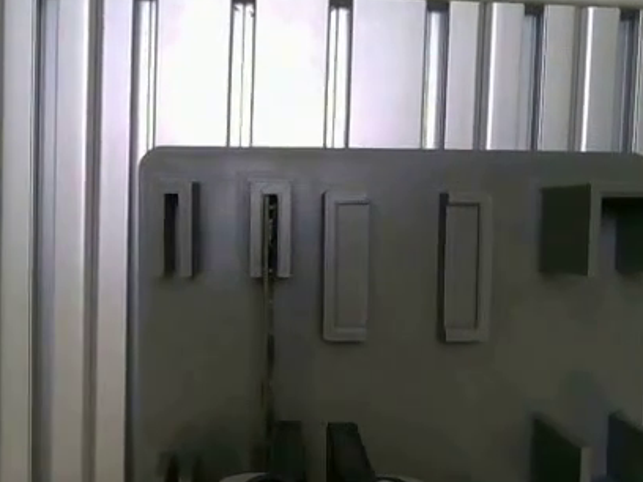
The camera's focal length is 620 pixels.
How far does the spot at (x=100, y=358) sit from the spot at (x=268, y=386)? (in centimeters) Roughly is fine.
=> It's about 7 cm.
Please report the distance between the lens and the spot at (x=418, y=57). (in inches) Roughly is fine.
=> Somewhere near 10 in.
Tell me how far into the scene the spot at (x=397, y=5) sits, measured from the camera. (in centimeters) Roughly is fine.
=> Looks like 26 cm.
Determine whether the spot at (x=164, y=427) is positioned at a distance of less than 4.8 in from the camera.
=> no
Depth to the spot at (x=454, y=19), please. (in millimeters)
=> About 260 mm.
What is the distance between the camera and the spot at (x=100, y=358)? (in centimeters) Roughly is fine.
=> 25 cm or so.
